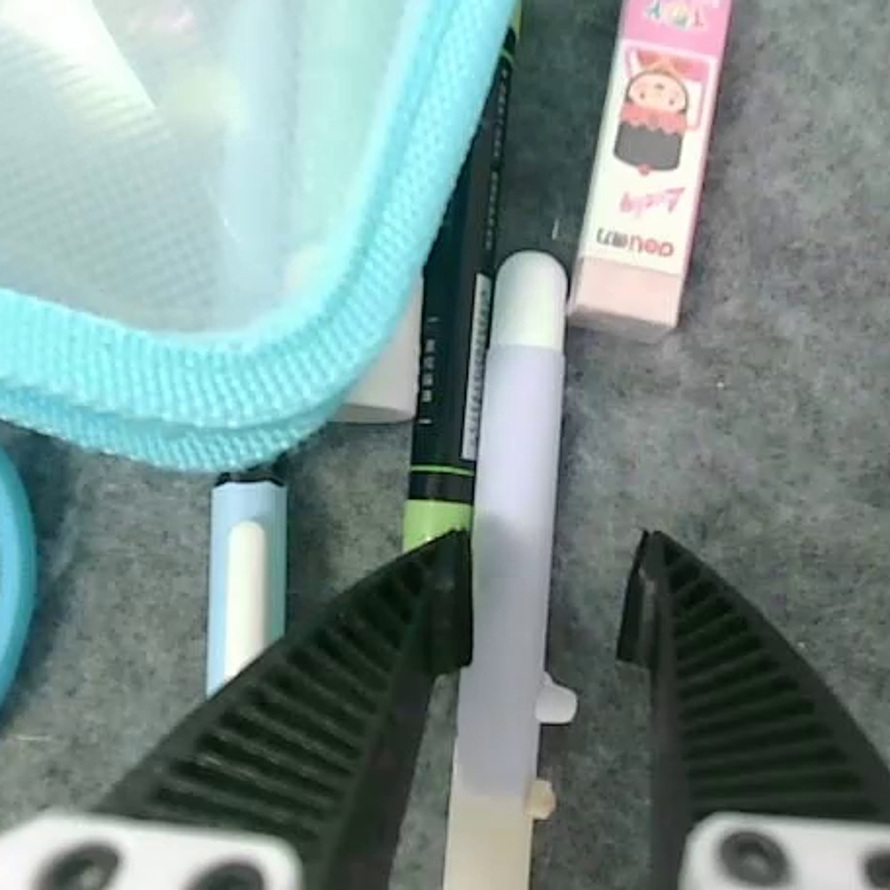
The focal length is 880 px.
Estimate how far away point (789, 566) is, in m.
0.14
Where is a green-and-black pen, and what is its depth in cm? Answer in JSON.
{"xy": [453, 371], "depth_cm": 12.9}
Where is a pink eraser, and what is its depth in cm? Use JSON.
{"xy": [656, 139], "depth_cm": 13.0}
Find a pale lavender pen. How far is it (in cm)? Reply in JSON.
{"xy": [522, 444], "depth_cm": 12.7}
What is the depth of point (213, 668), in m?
0.12
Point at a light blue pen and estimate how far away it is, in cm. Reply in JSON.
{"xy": [242, 586], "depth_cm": 12.1}
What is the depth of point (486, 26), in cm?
11.0
